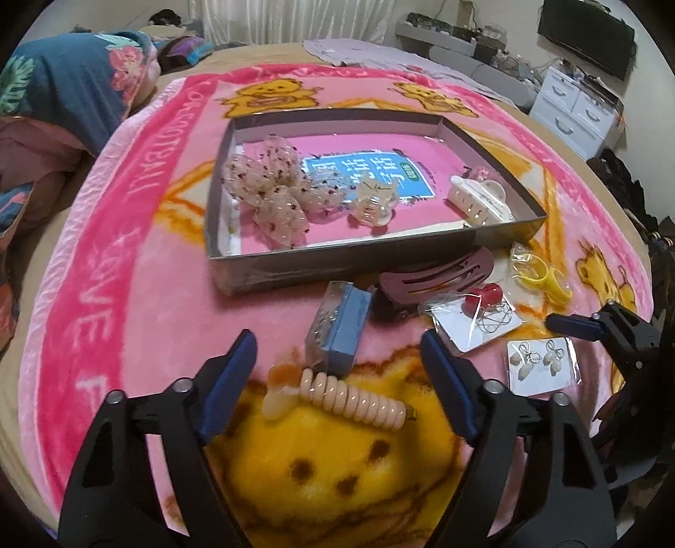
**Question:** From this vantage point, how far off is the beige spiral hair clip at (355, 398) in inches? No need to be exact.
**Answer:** Approx. 5 inches

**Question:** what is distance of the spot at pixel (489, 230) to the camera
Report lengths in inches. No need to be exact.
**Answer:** Approx. 7 inches

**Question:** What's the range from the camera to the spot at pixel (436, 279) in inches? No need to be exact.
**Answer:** Approx. 7 inches

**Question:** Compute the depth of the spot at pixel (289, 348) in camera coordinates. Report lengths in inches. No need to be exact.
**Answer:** Approx. 6 inches

